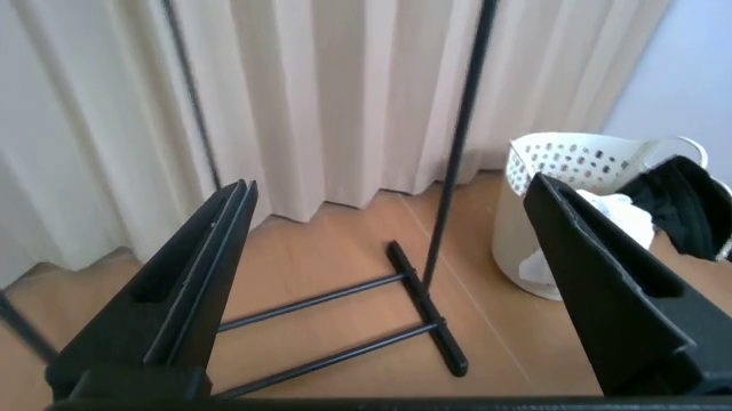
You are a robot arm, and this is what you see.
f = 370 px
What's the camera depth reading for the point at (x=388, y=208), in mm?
~1247 mm
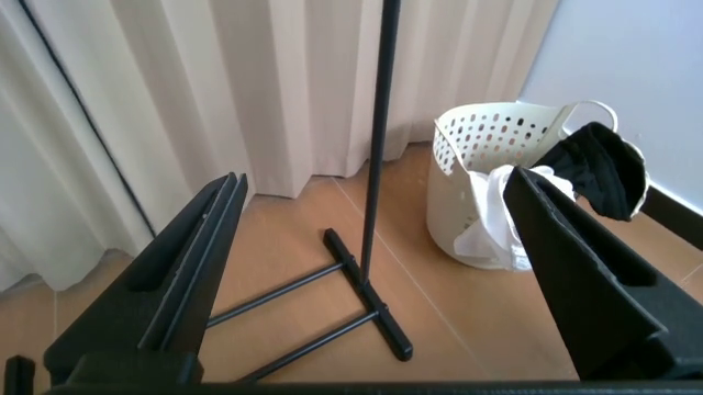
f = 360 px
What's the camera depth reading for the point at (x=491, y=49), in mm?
~1176 mm
